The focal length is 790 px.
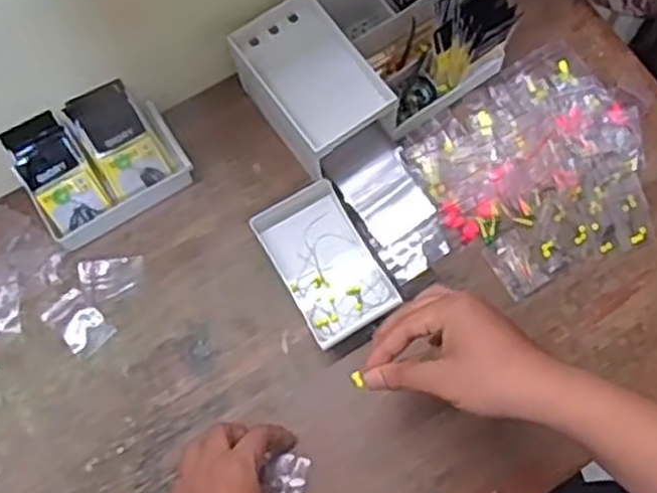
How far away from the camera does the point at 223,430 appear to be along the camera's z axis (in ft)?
2.20

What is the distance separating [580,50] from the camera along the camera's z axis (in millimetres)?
799

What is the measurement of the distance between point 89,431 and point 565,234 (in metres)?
0.47

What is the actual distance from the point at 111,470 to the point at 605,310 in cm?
46.3

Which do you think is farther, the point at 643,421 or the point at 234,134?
the point at 234,134

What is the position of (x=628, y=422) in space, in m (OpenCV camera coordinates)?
(0.189, 0.110, 0.496)

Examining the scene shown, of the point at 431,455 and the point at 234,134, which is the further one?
the point at 234,134

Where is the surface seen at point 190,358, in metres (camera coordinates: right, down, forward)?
(-0.124, 0.100, 0.736)

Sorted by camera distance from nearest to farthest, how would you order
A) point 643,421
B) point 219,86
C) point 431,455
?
point 643,421, point 431,455, point 219,86

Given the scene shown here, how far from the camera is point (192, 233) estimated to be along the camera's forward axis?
76.3 centimetres

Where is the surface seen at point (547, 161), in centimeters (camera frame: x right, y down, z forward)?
(21.2, -8.2, 74.7)

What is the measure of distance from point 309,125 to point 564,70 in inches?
11.21

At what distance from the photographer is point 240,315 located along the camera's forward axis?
0.74 m

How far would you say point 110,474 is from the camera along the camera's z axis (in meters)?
0.71

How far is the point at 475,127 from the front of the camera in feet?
2.52

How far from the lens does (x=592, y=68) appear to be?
78.7cm

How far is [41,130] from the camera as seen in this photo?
719mm

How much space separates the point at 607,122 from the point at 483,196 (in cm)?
14.9

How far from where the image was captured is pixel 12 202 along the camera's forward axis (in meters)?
0.78

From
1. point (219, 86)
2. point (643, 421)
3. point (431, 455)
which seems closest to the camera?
point (643, 421)

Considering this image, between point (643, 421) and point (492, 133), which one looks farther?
point (492, 133)

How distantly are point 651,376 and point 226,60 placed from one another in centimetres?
49.5

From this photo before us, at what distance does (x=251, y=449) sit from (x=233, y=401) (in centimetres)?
8.8
